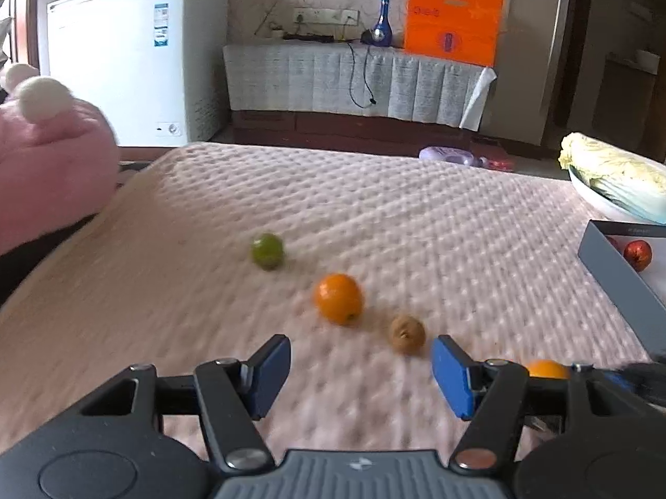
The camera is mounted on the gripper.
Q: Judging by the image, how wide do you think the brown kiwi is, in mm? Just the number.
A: 23
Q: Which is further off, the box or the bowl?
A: bowl
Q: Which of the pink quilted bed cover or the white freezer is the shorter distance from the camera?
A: pink quilted bed cover
